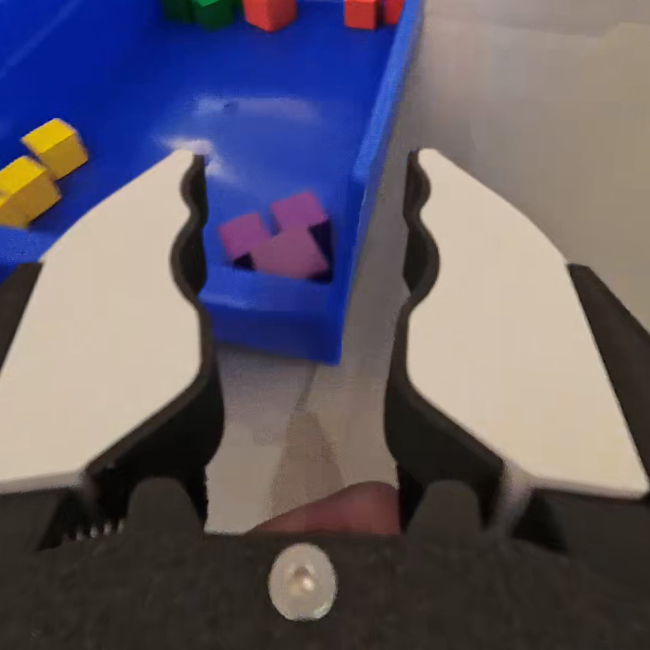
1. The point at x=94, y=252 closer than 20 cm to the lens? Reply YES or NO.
YES
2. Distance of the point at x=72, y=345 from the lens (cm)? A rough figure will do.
8
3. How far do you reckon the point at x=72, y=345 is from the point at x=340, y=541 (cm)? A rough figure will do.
4
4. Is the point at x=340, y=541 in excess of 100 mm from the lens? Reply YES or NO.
NO
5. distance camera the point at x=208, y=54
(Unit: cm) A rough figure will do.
33
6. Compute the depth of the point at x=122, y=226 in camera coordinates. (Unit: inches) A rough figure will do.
4
